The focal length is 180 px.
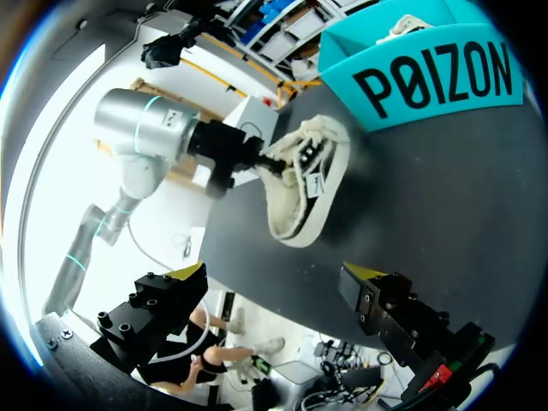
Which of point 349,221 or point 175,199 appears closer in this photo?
point 349,221

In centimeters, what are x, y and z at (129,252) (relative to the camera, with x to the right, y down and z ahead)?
(-123.9, 42.4, 115.3)

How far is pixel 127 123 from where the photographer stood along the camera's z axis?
18.1cm

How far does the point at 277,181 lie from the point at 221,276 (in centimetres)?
40.1

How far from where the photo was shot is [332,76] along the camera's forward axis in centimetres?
21.3

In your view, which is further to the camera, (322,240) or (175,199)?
(175,199)

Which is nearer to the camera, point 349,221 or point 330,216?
point 349,221

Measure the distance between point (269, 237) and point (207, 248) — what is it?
408 millimetres

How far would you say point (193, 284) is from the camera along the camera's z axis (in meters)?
0.09

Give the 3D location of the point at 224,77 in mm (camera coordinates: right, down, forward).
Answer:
(-647, -1646, 1912)

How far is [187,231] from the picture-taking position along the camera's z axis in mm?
1518

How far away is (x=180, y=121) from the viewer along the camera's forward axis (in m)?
0.21

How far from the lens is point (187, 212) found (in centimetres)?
153.8

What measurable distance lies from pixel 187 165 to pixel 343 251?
5.039ft

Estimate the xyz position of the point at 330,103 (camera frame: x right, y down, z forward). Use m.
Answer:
(0.155, -0.276, 0.433)

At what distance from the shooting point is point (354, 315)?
20.3 cm

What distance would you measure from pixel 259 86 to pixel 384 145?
90.71 inches

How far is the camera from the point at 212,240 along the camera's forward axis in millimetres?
701

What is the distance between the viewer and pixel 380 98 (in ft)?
0.71

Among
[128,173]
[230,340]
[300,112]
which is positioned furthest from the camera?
[230,340]

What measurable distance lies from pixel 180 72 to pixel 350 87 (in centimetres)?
226.4

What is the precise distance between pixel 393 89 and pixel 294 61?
2451 mm

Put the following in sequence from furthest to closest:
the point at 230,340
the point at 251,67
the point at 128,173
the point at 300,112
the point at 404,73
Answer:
the point at 251,67
the point at 230,340
the point at 300,112
the point at 128,173
the point at 404,73
